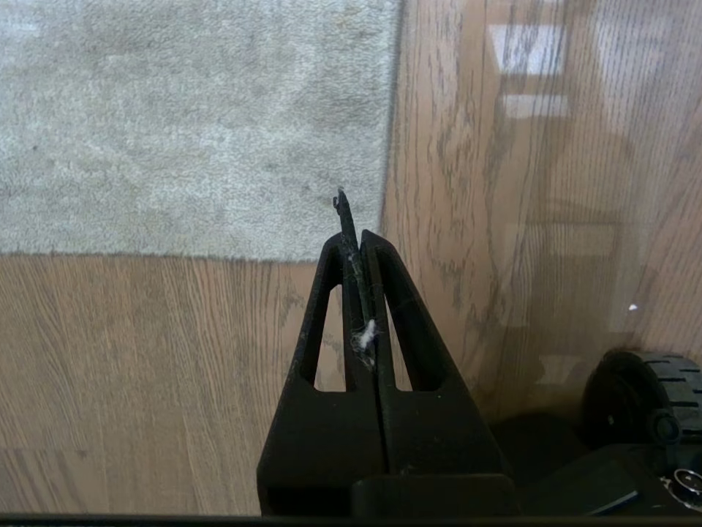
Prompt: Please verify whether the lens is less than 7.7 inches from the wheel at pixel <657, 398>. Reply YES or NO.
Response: NO

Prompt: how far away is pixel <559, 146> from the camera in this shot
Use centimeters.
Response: Its depth is about 47.0 centimeters.

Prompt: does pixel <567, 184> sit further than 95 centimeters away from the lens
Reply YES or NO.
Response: NO

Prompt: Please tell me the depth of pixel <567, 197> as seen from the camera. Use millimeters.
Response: About 489 millimeters from the camera.

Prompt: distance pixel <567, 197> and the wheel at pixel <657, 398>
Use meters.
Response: Just about 0.209 meters.

